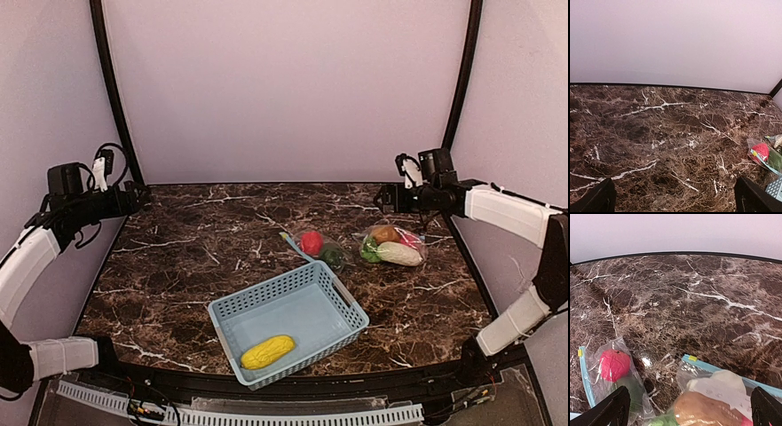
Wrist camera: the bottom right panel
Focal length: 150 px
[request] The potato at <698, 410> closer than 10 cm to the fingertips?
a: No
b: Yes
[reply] b
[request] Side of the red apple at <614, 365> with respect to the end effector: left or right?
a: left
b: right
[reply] a
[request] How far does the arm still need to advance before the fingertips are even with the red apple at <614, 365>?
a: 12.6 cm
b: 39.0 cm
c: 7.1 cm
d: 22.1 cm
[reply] a
